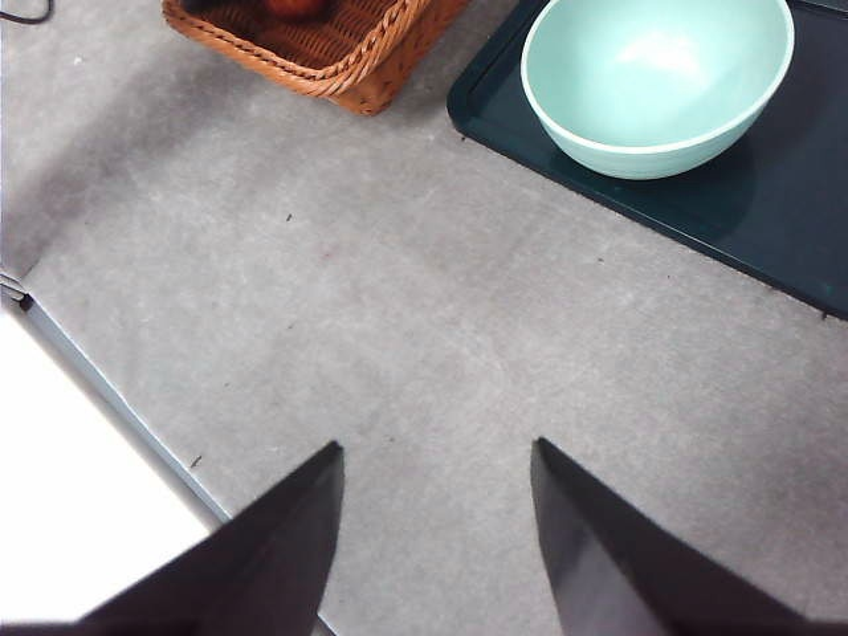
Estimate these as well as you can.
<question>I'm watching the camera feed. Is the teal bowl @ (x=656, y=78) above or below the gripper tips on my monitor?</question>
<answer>above</answer>
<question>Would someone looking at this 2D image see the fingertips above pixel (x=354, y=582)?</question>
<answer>yes</answer>
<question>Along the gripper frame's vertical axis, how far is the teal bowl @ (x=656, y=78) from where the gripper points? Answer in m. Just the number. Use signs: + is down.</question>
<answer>-0.075</answer>
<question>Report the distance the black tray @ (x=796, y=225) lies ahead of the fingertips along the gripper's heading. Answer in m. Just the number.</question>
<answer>0.178</answer>
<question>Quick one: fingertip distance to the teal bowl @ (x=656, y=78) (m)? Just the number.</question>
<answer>0.294</answer>
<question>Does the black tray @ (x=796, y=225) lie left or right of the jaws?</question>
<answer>right</answer>
